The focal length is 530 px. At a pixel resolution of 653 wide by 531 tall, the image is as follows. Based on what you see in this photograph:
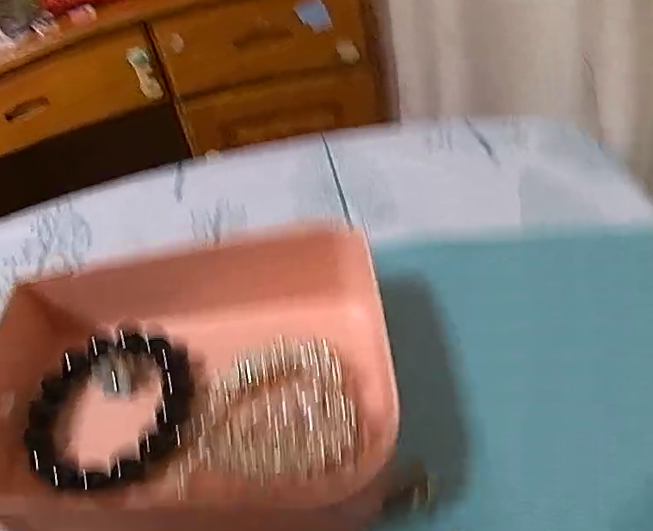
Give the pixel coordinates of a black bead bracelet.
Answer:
[50, 432]

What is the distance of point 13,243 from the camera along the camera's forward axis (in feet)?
1.21

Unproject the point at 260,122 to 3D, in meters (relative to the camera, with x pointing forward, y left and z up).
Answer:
(0.898, 0.105, 0.253)

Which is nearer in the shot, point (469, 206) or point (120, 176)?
point (469, 206)

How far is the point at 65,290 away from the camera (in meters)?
0.25

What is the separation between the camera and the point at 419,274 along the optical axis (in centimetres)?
27.7

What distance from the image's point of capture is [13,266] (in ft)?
1.13

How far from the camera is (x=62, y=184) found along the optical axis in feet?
3.07

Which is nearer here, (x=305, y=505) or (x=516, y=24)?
(x=305, y=505)

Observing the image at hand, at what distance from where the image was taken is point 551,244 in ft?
0.94

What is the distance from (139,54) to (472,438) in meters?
0.80

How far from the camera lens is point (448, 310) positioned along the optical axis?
255 millimetres

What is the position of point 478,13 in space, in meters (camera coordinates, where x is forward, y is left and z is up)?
(0.501, -0.169, 0.274)

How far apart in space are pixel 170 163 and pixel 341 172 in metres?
0.66

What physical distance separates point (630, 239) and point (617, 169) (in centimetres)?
9.1

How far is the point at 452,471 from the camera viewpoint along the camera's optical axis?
0.624ft

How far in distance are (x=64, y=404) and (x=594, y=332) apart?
0.27 metres
